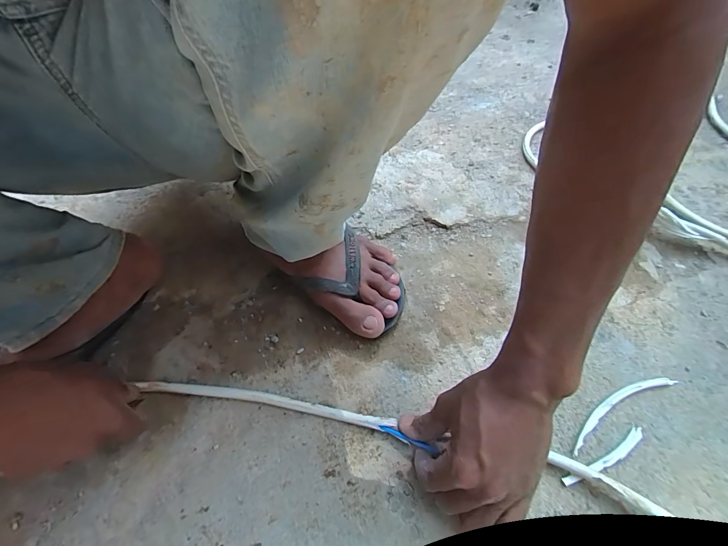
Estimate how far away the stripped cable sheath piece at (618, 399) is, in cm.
35.4
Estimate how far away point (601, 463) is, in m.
0.33
